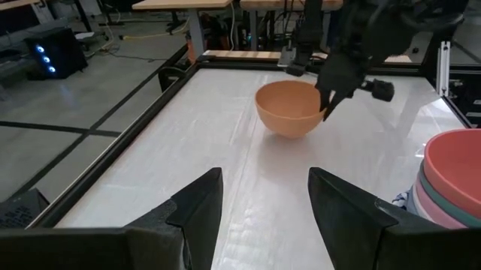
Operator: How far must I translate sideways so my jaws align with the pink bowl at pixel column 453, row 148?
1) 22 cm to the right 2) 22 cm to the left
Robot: 1)
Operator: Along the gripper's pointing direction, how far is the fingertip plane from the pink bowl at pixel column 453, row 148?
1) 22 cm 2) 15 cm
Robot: 2)
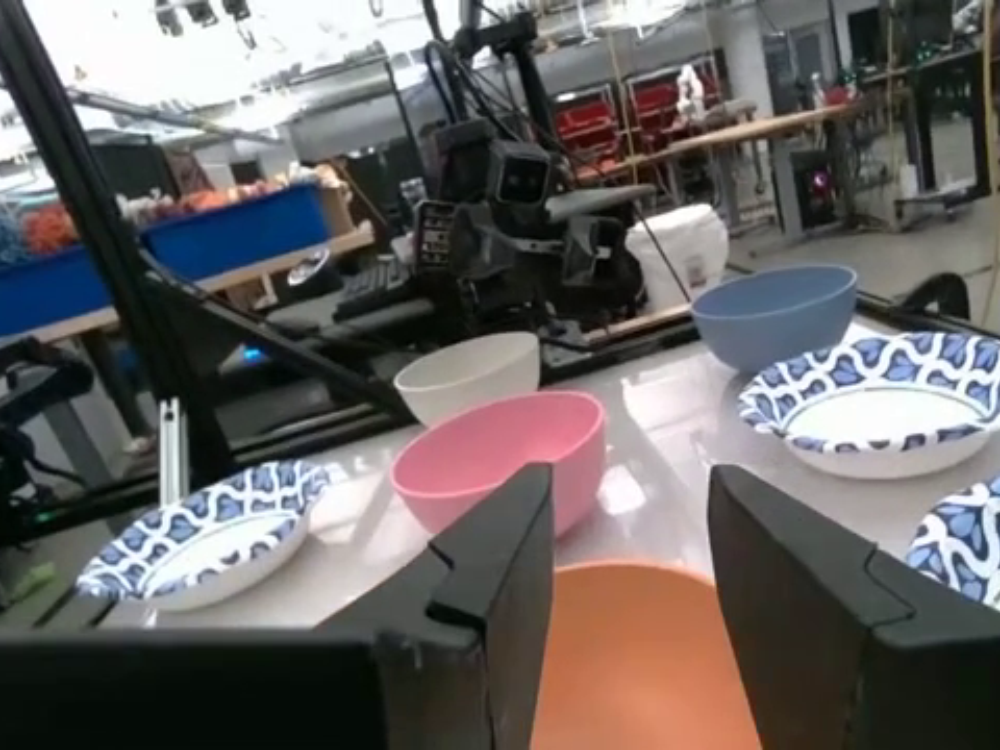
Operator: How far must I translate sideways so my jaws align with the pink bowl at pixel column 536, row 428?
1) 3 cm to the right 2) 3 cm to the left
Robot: 2)
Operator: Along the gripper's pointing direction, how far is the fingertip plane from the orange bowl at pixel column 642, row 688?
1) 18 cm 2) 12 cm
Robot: 2)
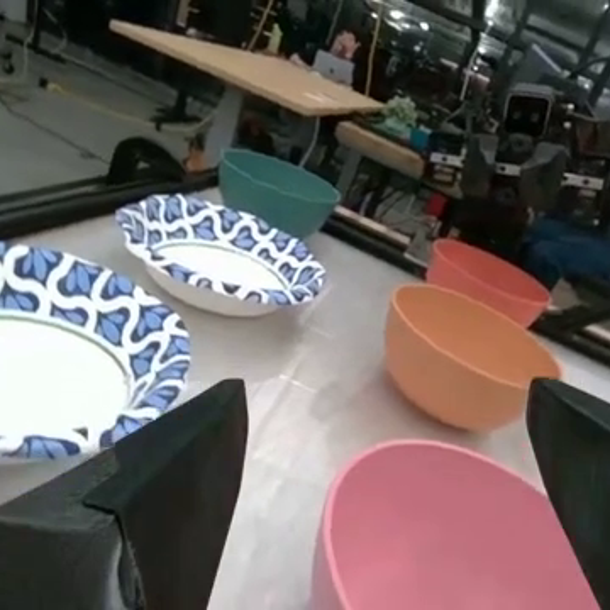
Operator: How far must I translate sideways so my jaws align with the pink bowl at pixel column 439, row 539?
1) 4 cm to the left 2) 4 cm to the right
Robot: 2)
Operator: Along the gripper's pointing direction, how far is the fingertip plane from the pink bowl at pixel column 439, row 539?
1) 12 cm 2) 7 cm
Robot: 1)
